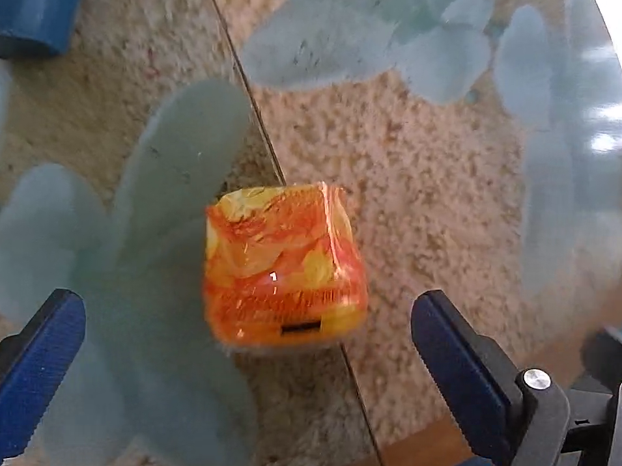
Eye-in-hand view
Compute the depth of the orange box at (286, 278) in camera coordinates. About 13.4 cm
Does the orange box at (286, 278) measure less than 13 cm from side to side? Yes
